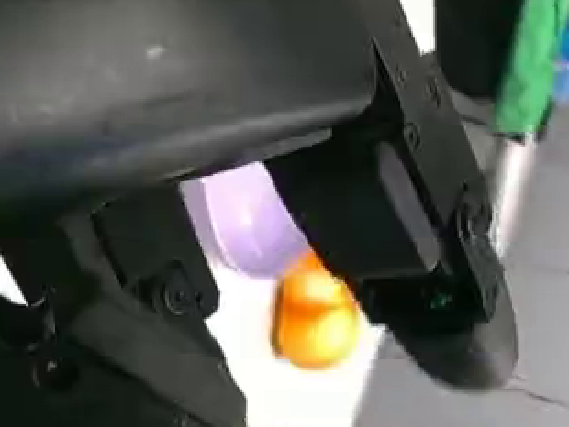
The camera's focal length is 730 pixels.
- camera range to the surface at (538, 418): 175 cm
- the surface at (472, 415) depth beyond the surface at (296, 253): 136 cm
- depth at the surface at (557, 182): 206 cm
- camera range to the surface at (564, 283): 191 cm
